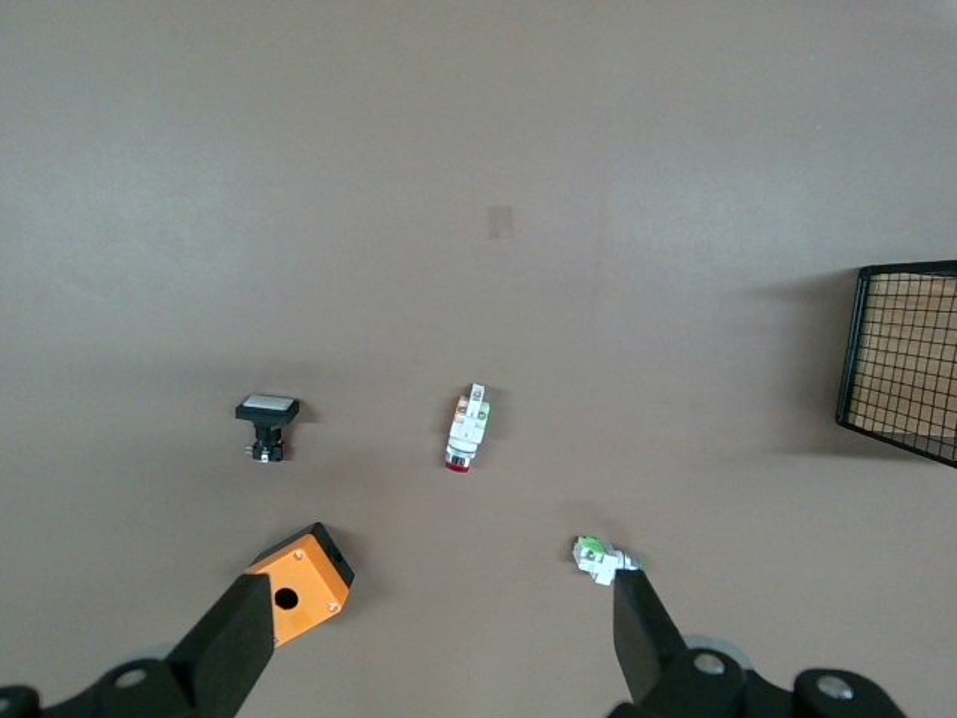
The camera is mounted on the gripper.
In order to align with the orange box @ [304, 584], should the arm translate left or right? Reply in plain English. Relative to my fingers, the orange box @ [304, 584] is on my left.
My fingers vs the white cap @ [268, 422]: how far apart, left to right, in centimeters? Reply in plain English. The left-right offset of the white cap @ [268, 422] with respect to the end effector is 18.9 centimeters left.
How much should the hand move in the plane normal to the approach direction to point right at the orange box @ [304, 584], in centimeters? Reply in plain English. To line the gripper up with the orange box @ [304, 584] in its own frame, it should move 15.2 centimeters left and 16.6 centimeters down.
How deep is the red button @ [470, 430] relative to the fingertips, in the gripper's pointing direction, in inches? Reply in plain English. The approach-axis offset between the TCP and the red button @ [470, 430] is 14.5 inches.
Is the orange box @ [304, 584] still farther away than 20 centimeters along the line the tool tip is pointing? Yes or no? yes
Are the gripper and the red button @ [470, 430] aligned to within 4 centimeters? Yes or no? yes
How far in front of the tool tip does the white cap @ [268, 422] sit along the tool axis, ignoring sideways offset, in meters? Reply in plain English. The approach depth from the fingertips to the white cap @ [268, 422] is about 0.369 meters.
